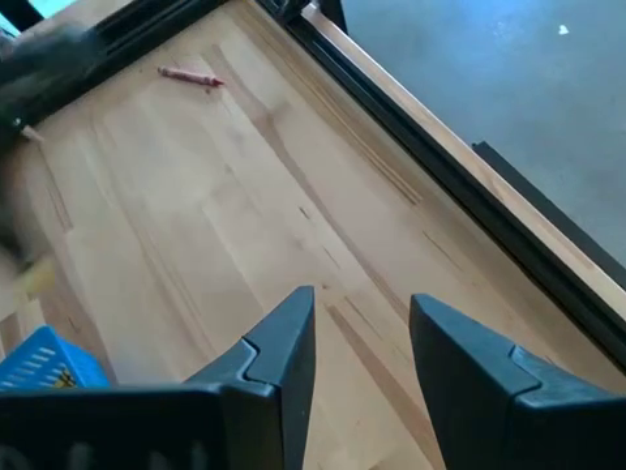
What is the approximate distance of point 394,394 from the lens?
306mm

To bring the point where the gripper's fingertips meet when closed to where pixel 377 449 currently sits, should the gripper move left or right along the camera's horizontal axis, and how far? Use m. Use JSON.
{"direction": "right", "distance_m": 0.030}

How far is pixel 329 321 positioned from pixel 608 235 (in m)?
1.12

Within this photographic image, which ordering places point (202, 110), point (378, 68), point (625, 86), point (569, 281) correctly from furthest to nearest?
1. point (625, 86)
2. point (202, 110)
3. point (378, 68)
4. point (569, 281)

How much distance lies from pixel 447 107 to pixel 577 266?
1.23 metres

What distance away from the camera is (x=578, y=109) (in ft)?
4.24

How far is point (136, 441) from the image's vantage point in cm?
3.7

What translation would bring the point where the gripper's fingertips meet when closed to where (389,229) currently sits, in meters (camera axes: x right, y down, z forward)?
(0.050, -0.024, 0.251)

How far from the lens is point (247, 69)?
477mm

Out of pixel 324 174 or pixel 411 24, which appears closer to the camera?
pixel 324 174

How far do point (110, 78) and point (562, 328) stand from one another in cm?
55.0

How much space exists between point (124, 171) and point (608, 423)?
48.4cm

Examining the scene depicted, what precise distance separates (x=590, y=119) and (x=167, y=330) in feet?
4.62

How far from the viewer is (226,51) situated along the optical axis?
1.631 feet

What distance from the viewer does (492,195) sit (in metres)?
0.33

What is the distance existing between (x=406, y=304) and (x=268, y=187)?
0.17 m

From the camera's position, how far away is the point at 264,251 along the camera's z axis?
38.0cm

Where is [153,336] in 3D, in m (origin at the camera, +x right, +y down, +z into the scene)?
(-0.138, 0.087, 0.372)

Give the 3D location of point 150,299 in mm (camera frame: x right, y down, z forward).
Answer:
(-146, 58, 388)

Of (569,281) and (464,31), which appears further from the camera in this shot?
(464,31)

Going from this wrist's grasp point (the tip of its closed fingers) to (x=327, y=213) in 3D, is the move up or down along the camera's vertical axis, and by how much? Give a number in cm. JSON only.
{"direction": "up", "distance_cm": 3.8}

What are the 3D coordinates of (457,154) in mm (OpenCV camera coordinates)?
(124, -69, 357)

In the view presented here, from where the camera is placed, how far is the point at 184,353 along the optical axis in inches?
14.14

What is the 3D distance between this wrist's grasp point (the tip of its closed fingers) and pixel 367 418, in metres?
0.23

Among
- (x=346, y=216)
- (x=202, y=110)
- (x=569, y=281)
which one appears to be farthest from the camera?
(x=202, y=110)

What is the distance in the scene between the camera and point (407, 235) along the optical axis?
1.158 ft

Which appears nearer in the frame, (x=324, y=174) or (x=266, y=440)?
(x=266, y=440)
